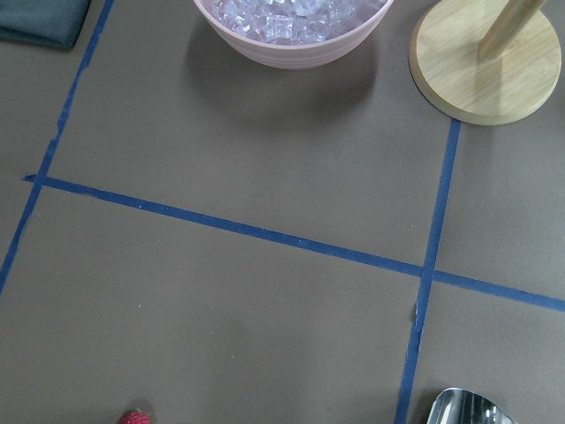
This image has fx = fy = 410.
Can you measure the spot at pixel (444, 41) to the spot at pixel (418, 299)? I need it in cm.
26.2 centimetres
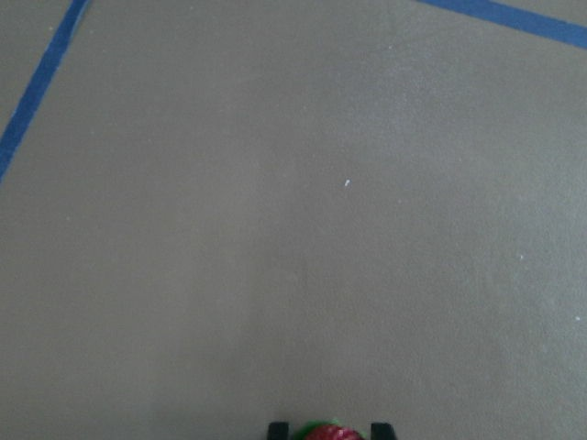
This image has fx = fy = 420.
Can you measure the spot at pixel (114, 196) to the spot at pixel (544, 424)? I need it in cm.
18.9 centimetres
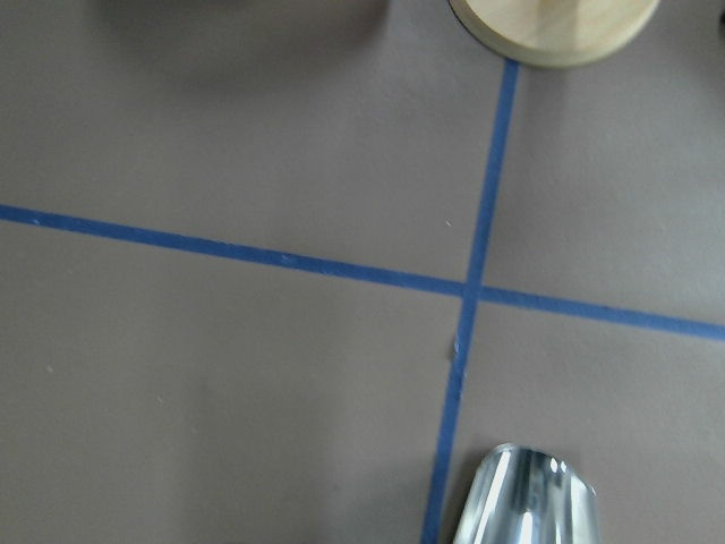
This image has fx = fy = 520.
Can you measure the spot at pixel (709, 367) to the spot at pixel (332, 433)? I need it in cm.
24.6 centimetres
